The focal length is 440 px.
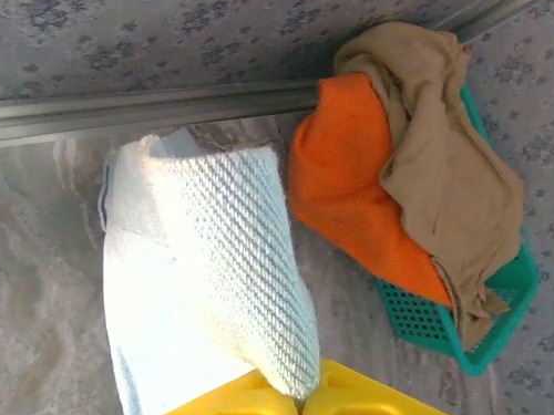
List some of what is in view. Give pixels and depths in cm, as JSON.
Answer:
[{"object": "pale fabric", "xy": [206, 277], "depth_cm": 7.9}]

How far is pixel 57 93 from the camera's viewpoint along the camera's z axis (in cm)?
39.8

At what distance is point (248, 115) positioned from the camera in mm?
506

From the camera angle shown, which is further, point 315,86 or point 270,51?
point 315,86

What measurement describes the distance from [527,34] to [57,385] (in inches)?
25.72

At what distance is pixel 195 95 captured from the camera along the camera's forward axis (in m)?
0.476

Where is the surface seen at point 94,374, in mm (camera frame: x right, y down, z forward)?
(-140, 128, 331)

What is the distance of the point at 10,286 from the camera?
31.2 centimetres

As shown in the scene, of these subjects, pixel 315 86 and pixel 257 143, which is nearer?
pixel 257 143

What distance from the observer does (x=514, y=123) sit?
59.9 cm

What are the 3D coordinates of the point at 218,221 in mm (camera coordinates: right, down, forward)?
(-10, 2, 75)

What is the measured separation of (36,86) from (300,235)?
292 millimetres

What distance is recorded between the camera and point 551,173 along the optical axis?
58.0cm

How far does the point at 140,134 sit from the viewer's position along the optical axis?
15.99 inches

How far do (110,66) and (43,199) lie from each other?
0.130 metres

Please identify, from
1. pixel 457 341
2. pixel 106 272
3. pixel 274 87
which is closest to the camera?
pixel 106 272

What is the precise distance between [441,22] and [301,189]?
0.344m

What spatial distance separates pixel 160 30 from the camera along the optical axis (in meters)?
0.355
